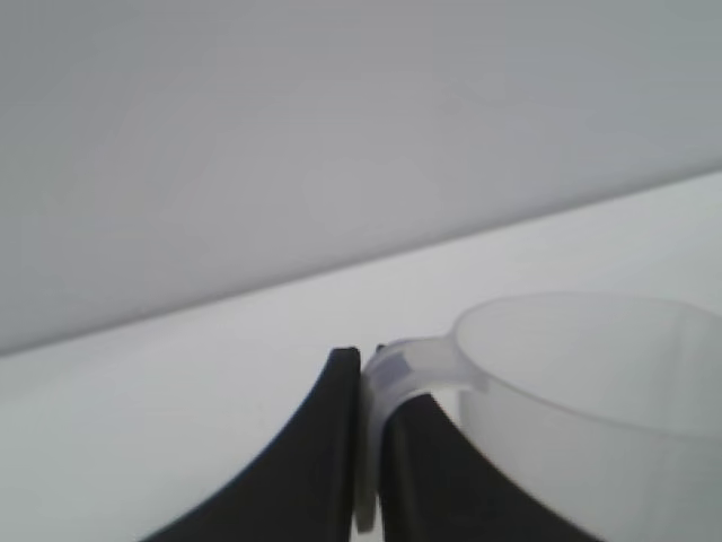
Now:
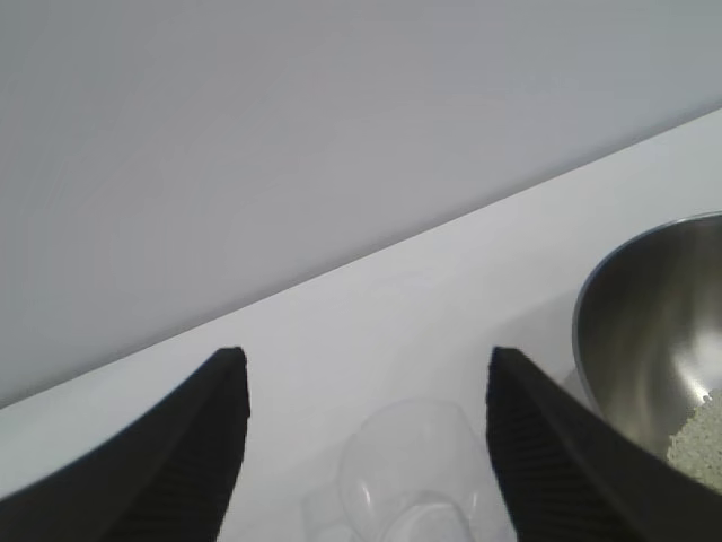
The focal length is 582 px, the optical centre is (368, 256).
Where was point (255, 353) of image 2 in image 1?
[343, 281]
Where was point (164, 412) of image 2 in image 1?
on the gripper
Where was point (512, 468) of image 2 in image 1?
on the gripper
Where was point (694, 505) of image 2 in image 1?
on the gripper
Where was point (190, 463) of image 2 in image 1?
on the gripper
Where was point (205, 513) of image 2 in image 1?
on the gripper
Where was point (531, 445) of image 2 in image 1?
on the gripper
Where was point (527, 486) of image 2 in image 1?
on the gripper
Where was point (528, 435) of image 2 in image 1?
on the gripper
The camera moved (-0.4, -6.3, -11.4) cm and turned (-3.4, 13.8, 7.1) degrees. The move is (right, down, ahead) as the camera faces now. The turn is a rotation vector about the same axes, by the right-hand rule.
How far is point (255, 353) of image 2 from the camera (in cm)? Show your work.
Same point in image 1: (343, 281)
Lens distortion: small
With the camera's turn undone = (343, 281) rotated by (3.4, -13.8, -7.1) degrees = (200, 259)
Parallax in y = 259 - 353 = -94 px
Pixels from centre = 259 - 256 = 3 px
Depth = (focal length × move down - pixels from centre × move ahead) / parallax = (582 × (-6.3) - 3 × (-11.4)) / (-94) = (-3666.6 - (-34.2)) / (-94) = -3632.4 / (-94) = 38.6 cm
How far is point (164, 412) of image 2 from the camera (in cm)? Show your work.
Same point in image 1: it moves with the camera, so can't triangulate
Depth ≈ 9.2 cm
